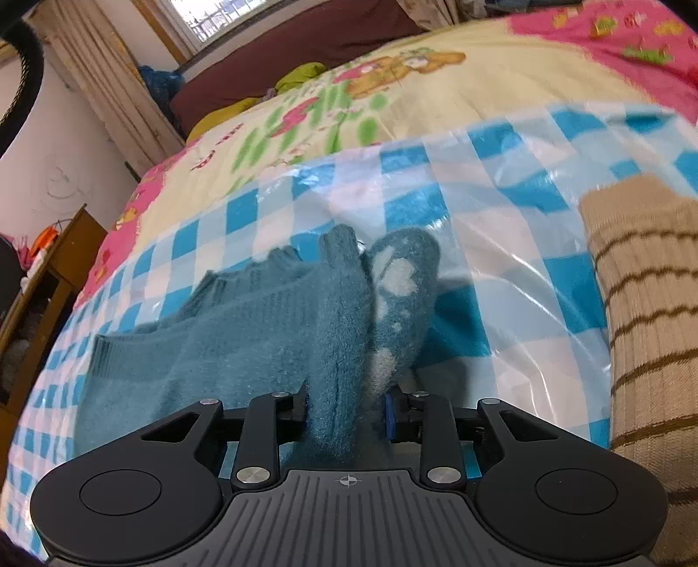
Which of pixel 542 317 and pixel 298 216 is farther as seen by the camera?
pixel 298 216

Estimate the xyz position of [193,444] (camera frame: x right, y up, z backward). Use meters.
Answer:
(-0.036, -0.033, -0.063)

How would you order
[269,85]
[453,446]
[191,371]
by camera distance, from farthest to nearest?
[269,85] → [191,371] → [453,446]

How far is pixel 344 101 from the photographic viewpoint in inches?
21.07

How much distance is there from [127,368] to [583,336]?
415mm

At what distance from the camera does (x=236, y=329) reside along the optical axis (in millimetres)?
238

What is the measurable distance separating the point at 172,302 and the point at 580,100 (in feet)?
1.945

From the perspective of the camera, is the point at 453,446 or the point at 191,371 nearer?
the point at 453,446

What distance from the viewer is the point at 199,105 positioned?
1633 mm

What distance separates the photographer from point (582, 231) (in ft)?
0.612

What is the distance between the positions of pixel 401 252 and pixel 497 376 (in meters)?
0.098

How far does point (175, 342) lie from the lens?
0.933 ft

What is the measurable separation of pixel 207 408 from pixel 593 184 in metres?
0.300

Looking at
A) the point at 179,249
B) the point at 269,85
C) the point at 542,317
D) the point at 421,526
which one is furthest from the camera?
the point at 269,85

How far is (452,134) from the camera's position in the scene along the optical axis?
335 mm

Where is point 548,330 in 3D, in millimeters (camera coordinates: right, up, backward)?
(120, -18, -171)

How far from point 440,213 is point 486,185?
66 mm

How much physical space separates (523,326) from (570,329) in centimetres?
3.2

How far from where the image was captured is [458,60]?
47.9 centimetres

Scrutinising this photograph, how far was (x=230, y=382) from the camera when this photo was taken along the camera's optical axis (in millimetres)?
214

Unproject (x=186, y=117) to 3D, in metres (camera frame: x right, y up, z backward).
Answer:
(-1.072, 1.208, -1.687)

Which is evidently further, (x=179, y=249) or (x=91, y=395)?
(x=179, y=249)

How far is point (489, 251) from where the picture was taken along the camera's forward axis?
0.211 metres
